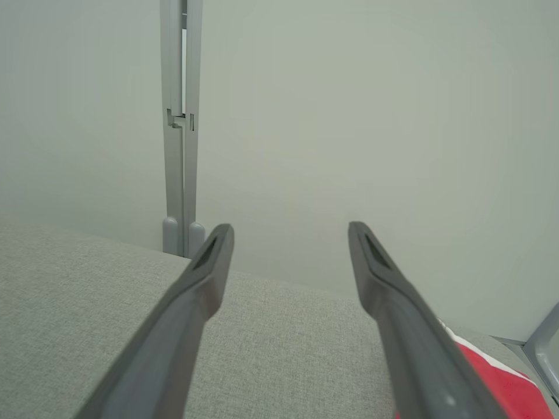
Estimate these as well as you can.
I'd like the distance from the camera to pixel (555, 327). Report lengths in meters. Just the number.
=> 0.700
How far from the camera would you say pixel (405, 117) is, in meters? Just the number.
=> 0.551
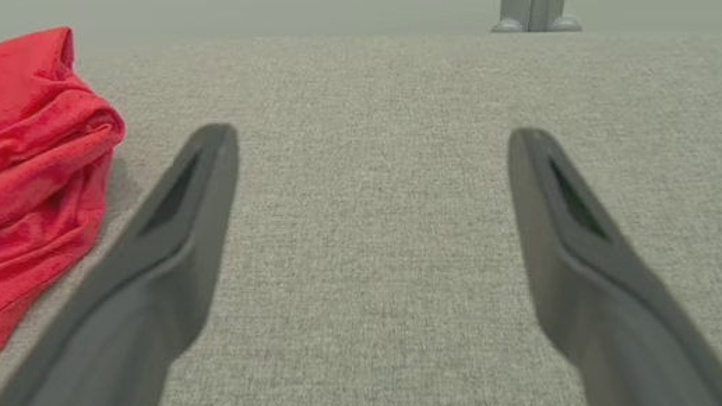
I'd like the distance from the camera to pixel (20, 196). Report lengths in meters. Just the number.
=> 0.265
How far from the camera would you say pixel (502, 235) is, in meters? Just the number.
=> 0.280
